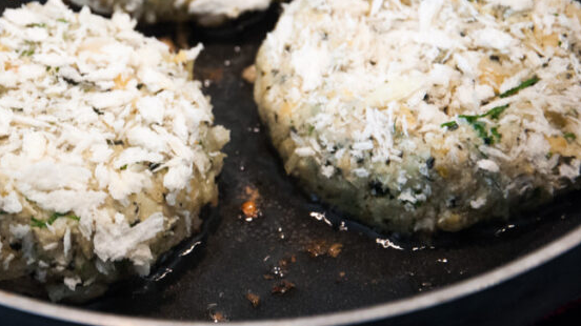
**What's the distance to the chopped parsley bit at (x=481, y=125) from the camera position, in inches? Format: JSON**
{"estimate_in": 12.8}

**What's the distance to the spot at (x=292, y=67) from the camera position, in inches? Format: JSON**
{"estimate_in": 13.5}

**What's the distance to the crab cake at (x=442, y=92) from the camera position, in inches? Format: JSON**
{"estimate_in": 12.9}

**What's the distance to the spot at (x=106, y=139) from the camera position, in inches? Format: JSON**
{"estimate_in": 12.7}

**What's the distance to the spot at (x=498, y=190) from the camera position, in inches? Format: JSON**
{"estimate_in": 12.8}

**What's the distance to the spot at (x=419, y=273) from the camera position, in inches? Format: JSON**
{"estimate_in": 13.1}

